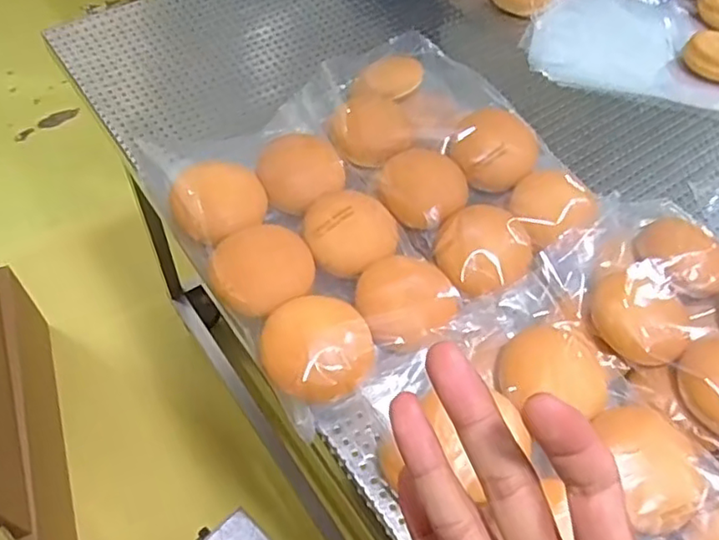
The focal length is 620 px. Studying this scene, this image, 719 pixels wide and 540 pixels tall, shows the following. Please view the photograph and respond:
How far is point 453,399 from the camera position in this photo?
0.675 ft

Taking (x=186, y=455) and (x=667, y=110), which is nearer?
(x=667, y=110)

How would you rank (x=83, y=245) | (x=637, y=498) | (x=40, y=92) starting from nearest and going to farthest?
1. (x=637, y=498)
2. (x=83, y=245)
3. (x=40, y=92)

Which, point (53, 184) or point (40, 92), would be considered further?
point (40, 92)

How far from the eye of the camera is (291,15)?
958 mm

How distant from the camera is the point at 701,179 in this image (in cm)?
79.2

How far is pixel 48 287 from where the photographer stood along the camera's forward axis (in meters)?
1.544

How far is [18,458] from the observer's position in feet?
3.521

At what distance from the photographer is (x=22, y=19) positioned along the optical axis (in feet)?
7.105

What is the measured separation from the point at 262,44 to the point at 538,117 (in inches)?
16.72

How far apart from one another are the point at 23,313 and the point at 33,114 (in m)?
0.881

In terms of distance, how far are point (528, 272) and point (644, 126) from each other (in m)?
0.366

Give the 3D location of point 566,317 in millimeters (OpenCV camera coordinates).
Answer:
(201, 46, 600)

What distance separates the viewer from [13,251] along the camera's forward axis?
158.6 cm

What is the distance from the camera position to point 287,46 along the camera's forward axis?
92.9 cm

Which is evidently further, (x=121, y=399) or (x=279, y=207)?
(x=121, y=399)

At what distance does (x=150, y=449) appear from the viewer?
1307 mm

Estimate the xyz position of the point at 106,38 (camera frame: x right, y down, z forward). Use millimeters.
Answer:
(-364, -332, 883)

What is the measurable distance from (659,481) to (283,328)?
327 millimetres

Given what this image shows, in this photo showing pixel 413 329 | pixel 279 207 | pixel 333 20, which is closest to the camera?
pixel 413 329

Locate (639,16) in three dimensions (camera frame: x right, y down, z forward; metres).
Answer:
(0.452, -0.410, 1.000)

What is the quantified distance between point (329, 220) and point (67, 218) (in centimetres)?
131.4

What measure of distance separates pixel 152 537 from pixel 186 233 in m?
0.873
